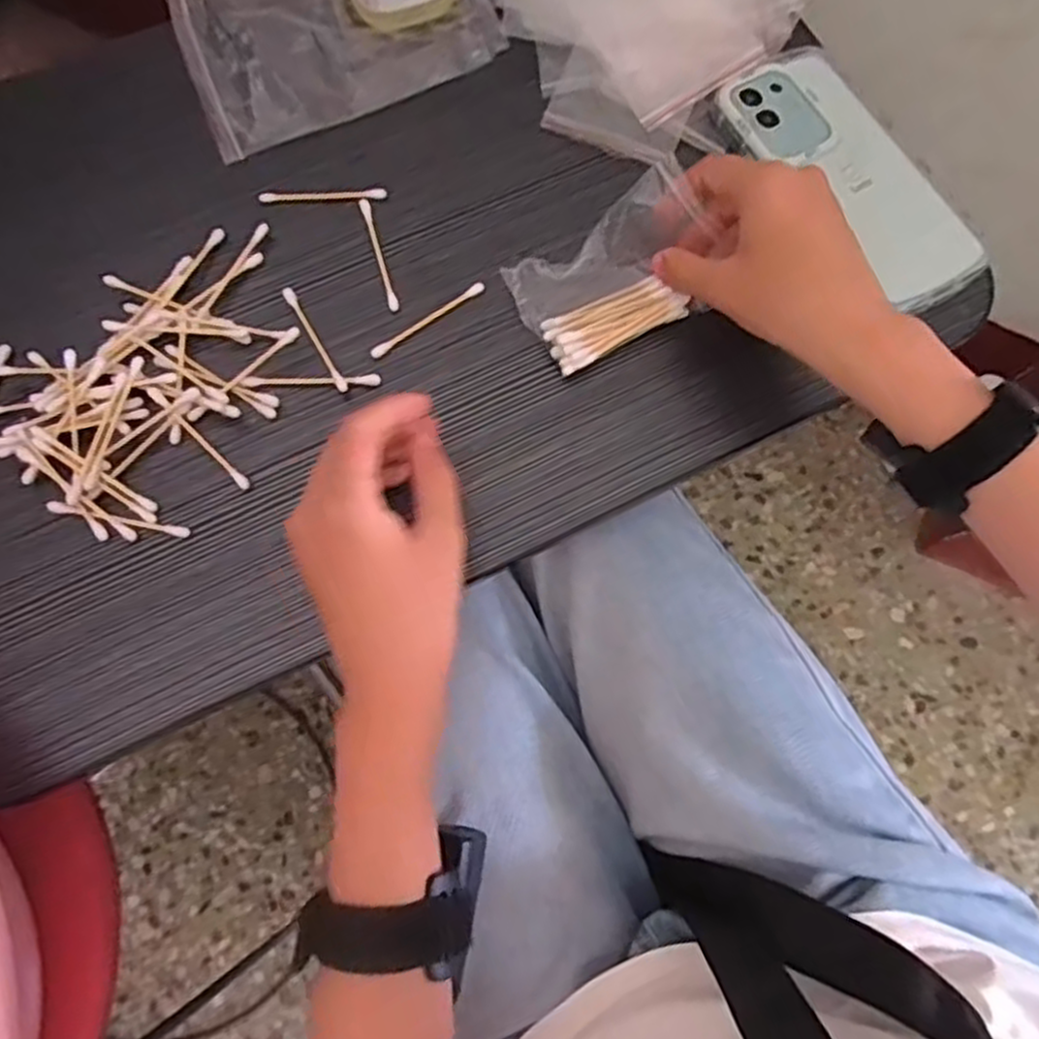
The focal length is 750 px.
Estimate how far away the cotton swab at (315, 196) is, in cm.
41.5
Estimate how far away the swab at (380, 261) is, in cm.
40.5
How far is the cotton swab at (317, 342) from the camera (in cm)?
38.5
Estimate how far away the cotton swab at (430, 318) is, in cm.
39.3
